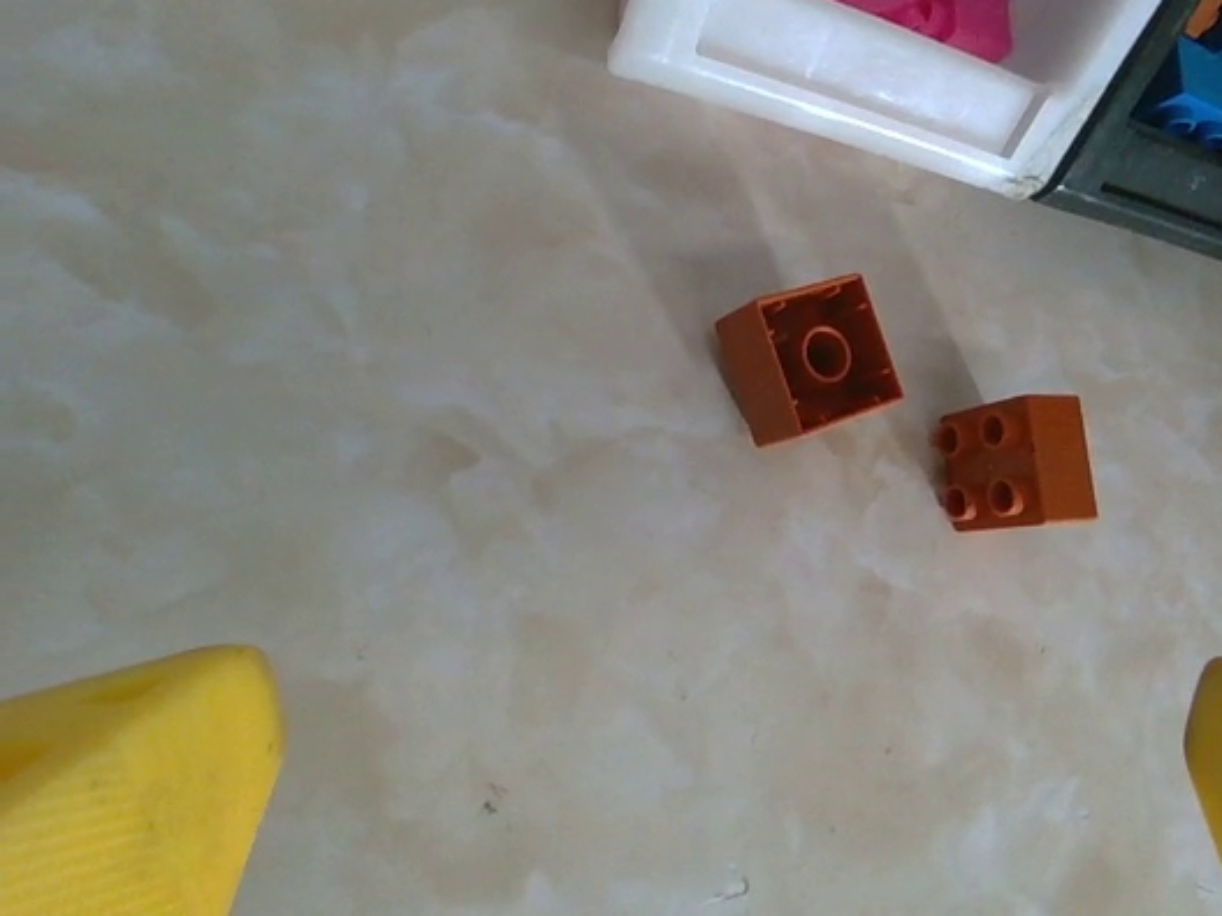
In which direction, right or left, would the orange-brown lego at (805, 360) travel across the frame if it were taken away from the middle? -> right
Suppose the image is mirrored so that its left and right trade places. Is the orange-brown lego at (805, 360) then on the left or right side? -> left
